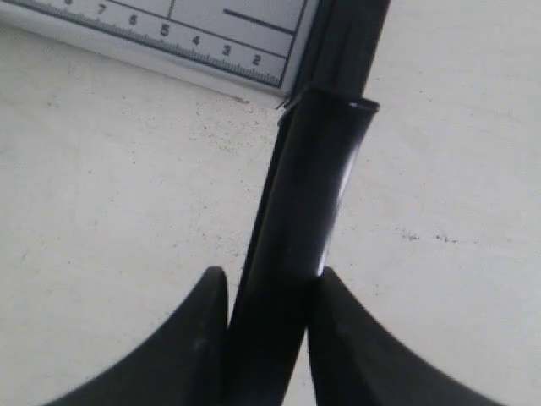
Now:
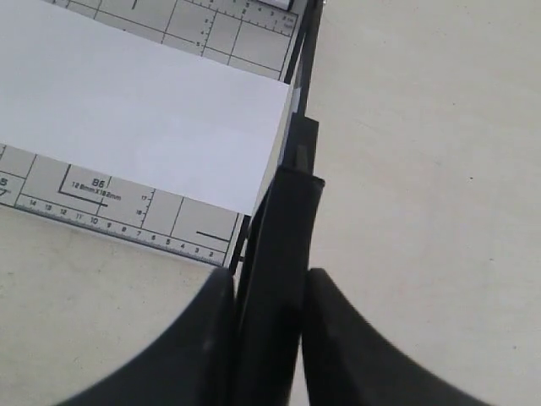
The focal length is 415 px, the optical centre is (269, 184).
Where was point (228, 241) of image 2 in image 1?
[292, 33]
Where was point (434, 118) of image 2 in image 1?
out of view
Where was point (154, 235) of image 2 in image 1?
[134, 15]
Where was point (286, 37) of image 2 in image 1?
out of view
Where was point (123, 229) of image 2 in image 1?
[68, 1]
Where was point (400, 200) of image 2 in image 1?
out of view
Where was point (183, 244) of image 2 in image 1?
[198, 37]
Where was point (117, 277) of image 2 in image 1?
[81, 116]
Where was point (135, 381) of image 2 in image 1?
on the gripper
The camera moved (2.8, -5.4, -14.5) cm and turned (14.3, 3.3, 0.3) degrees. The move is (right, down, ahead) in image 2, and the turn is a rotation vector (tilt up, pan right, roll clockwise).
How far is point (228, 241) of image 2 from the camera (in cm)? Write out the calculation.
In image 1: (292, 33)
Lens distortion: small
With the camera's turn undone = (292, 33) rotated by (-14.3, -3.3, -0.3) degrees = (267, 143)
Parallax in y = 143 − 241 = -98 px
Pixels from centre = 143 − 184 = -41 px
Depth = (focal length × move down − pixels from centre × move ahead) ÷ parallax = (415 × (-5.4) − (-41) × (-14.5)) ÷ (-98) = (-2241 − 594.5) ÷ (-98) = -2835.5 ÷ (-98) = 28.9 cm
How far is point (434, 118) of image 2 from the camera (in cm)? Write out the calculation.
In image 1: out of view, so can't triangulate
Estimated depth ≈ 36.5 cm
